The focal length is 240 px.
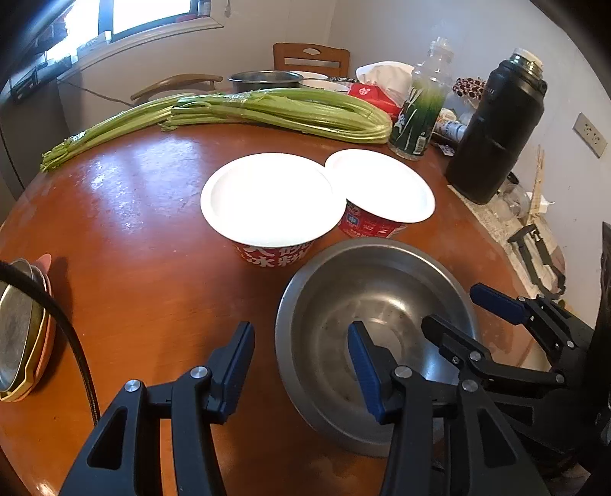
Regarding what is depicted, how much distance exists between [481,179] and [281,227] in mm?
341

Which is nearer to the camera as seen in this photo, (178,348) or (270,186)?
(178,348)

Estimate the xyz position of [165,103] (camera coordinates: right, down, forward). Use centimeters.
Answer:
(-27.0, -32.0, 31.9)

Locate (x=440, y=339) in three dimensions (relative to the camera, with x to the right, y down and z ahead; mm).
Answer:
(83, 44, 120)

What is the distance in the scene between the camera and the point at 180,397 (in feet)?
0.201

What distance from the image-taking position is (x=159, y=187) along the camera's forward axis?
23.3 cm

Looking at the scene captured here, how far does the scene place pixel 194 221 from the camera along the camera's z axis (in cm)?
20.9

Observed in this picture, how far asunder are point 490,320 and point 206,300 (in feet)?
0.912

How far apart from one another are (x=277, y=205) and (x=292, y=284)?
6.4cm

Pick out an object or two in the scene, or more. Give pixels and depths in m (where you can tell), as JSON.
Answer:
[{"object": "clear bottle", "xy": [422, 110]}, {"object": "round brown counter", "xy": [152, 274], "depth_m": 0.172}, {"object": "tall black flask", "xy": [492, 133]}]

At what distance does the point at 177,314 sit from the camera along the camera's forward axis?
0.157 meters

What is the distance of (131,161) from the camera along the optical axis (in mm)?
263

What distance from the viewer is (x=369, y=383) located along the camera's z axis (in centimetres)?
7.5

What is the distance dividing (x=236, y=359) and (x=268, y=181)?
14.0cm

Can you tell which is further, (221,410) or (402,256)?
(402,256)

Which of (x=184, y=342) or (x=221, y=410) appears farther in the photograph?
(x=184, y=342)

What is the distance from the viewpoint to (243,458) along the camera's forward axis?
0.358 ft

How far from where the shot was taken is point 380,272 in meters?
0.162
